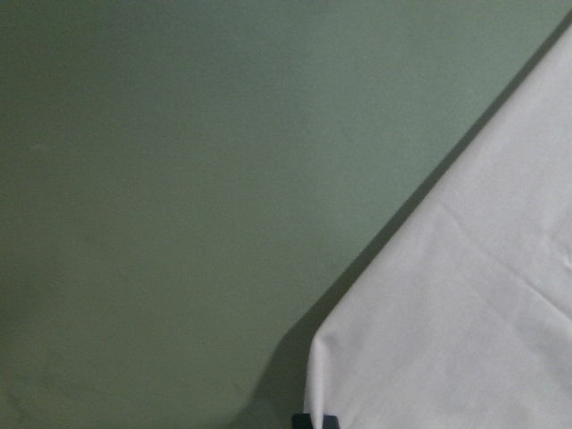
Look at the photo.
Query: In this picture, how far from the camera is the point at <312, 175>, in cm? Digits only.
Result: 17.4
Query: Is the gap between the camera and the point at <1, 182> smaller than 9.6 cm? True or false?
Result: false
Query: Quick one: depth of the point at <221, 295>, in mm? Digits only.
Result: 168
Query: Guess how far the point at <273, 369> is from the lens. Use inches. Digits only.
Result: 6.6
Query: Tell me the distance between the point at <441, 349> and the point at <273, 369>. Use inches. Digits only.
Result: 2.7
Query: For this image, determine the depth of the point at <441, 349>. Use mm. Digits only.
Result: 170
